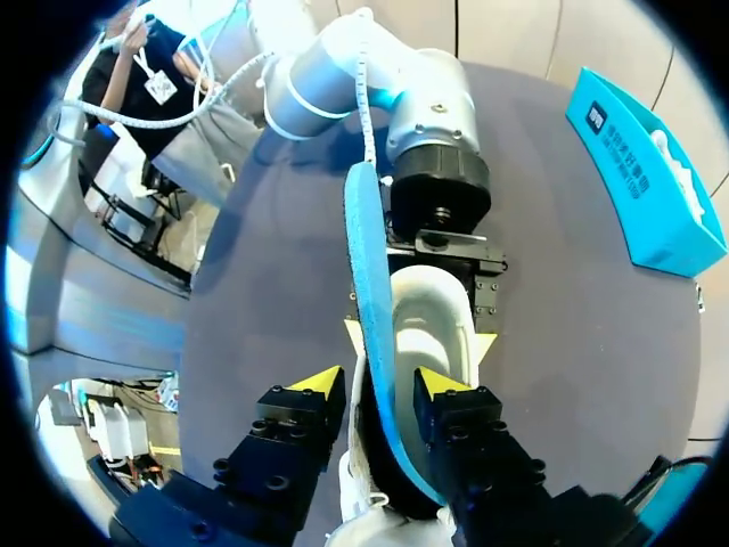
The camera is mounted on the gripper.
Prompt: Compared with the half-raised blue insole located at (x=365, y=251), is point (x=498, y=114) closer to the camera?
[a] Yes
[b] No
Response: [b] No

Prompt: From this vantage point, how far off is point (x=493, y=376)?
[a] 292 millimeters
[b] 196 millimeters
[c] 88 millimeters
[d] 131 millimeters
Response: [b] 196 millimeters

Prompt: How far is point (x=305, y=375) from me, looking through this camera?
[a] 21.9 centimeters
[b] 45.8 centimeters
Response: [a] 21.9 centimeters

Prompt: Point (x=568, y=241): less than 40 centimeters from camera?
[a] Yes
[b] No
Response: [a] Yes

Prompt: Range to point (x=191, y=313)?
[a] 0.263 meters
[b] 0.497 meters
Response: [a] 0.263 meters

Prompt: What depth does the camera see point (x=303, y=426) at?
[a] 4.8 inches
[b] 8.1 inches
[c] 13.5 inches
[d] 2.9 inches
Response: [d] 2.9 inches

